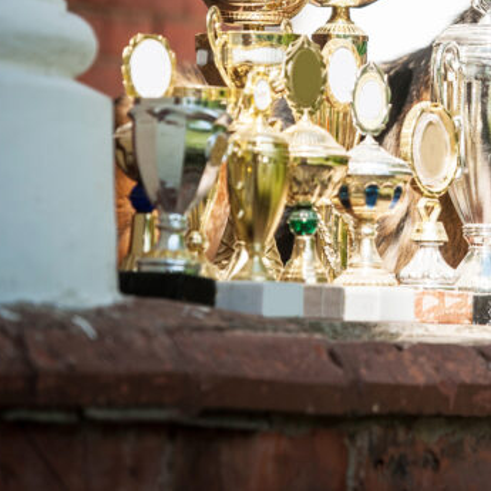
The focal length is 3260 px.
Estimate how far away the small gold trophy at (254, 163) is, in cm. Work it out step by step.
Edge pixels: (257, 70), (257, 281)
Real span ~ 34.5 cm
Span in pixels = 281 - 70 = 211 px
Depth = focal length * real span / span in pixels = 3260 * 34.5 / 211 = 533.0 cm
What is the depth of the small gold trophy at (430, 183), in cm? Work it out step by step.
Edge pixels: (429, 100), (428, 287)
Real span ~ 34.5 cm
Span in pixels = sqrt((429 - 428)**2 + (287 - 100)**2) = 187 px
Depth = focal length * real span / span in pixels = 3260 * 34.5 / 187 = 601.4 cm
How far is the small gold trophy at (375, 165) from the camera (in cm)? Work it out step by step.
Edge pixels: (377, 66), (348, 287)
Real span ~ 39.8 cm
Span in pixels = sqrt((377 - 348)**2 + (287 - 66)**2) = 223 px
Depth = focal length * real span / span in pixels = 3260 * 39.8 / 223 = 581.8 cm
